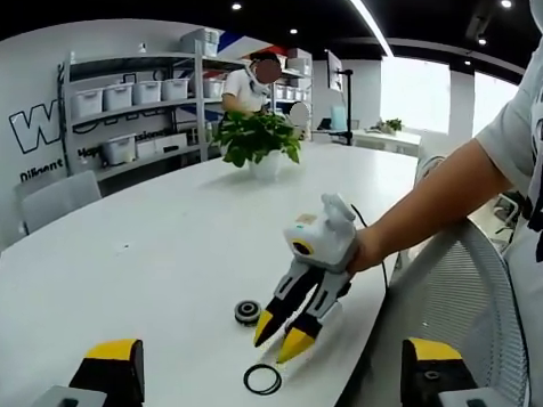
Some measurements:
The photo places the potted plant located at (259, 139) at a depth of 93.6 centimetres.
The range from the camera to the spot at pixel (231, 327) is 32.4 centimetres.
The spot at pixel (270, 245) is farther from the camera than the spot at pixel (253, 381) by 30.1 centimetres.
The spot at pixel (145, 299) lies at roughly 37.6 centimetres from the camera.
